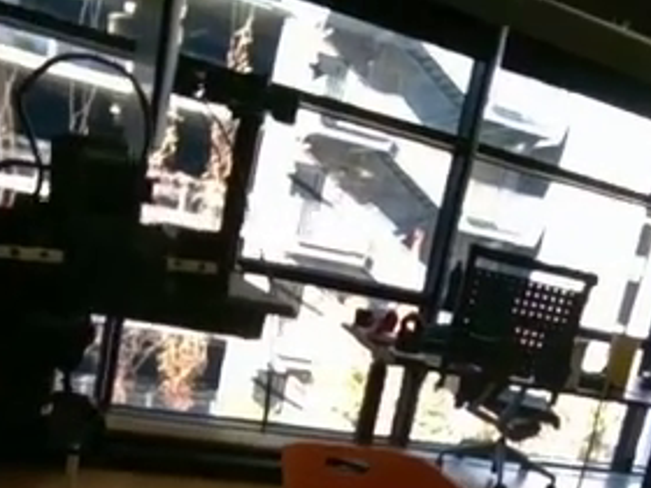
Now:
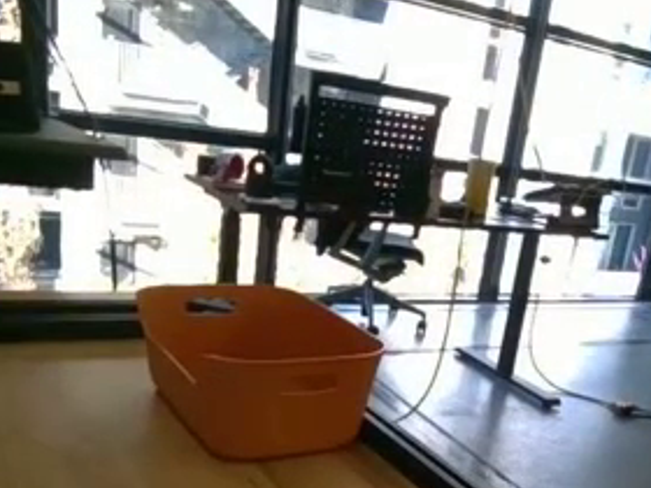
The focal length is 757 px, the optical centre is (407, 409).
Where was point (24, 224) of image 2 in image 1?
[194, 348]
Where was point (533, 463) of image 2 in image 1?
out of view
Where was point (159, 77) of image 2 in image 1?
[333, 231]
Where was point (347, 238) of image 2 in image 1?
[487, 396]
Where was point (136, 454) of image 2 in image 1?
out of view
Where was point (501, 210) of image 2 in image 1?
[641, 385]
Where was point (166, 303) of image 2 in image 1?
[308, 458]
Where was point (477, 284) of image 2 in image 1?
[612, 453]
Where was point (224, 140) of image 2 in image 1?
[383, 294]
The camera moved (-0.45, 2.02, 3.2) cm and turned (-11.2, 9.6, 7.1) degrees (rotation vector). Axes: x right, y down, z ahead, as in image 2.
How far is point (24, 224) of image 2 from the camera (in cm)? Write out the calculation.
Match in image 1: (194, 348)
Lens distortion: small
Without the rotation = (194, 348) rotated by (11.2, -9.6, -7.1) degrees = (22, 224)
Parallax in x = 22 − 24 = -2 px, too small to triangulate
Depth ≈ 308.1 cm
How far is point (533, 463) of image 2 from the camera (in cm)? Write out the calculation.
Match in image 1: out of view, so can't triangulate
Depth ≈ 275.7 cm
